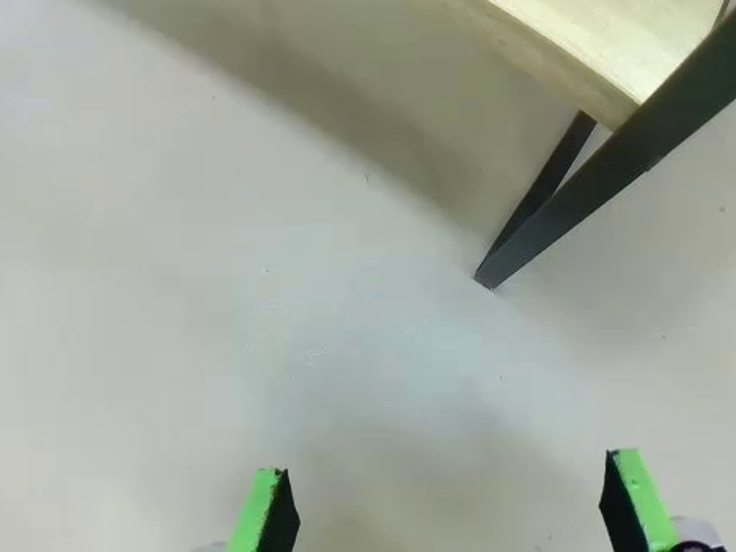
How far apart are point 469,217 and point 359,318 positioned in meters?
0.064

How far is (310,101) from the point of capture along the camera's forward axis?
0.847 ft

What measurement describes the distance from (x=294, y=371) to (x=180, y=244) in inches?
3.02

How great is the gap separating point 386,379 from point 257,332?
5.7 centimetres

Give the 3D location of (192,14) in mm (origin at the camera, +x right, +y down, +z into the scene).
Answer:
(-92, -139, 273)

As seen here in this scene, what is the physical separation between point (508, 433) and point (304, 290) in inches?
4.07

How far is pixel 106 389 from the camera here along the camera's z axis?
233mm

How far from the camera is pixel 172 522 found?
0.219m

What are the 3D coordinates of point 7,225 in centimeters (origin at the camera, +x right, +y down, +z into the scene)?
(-18.5, -2.9, 25.4)

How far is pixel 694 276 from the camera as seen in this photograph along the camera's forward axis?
235mm

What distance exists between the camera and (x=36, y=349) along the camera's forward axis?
23.8cm

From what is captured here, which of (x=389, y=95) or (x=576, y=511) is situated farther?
(x=389, y=95)

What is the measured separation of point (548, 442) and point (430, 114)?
0.154 meters

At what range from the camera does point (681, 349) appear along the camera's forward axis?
0.749ft

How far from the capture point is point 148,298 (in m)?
0.240

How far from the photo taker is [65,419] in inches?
9.06

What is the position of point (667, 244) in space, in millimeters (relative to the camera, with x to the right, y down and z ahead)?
(137, -16, 238)

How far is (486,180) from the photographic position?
0.247m

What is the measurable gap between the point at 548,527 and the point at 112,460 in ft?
0.622
